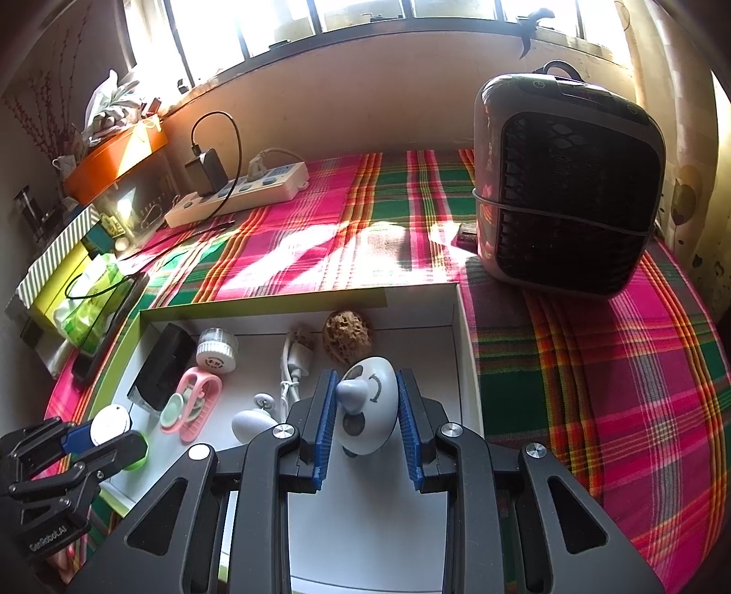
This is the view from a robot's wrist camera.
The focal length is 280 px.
**Question:** How much distance separates the camera from pixel x=140, y=329?
**Answer:** The z-distance from the camera to pixel x=140, y=329 is 17.7 cm.

**Question:** Depth check: is pixel x=374, y=475 in front of pixel x=432, y=259 from the camera's point of view?
**Answer:** Yes.

**Question:** Give me the range from the camera to pixel x=254, y=450.
**Answer:** From the viewpoint of this photo, pixel x=254, y=450 is 6.8 cm away.

**Question:** Estimate how far from the lens pixel x=209, y=356 is.
**Answer:** From where the picture was taken, pixel x=209, y=356 is about 14.9 cm away.

**Question:** Give the depth of pixel x=508, y=146 relative to the camera.
**Answer:** In this image, the depth of pixel x=508, y=146 is roughly 10.4 cm.

**Question:** Compute the norm of the vector from pixel x=432, y=259 to pixel x=254, y=450.
**Answer:** The vector from pixel x=432, y=259 to pixel x=254, y=450 has a length of 17.2 cm.

